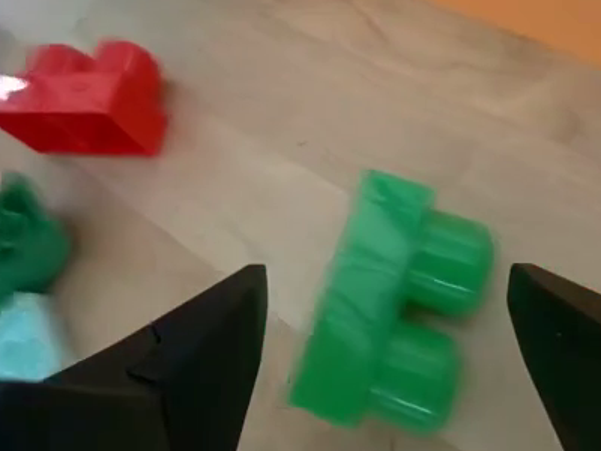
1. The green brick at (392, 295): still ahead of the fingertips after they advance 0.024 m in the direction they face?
No.
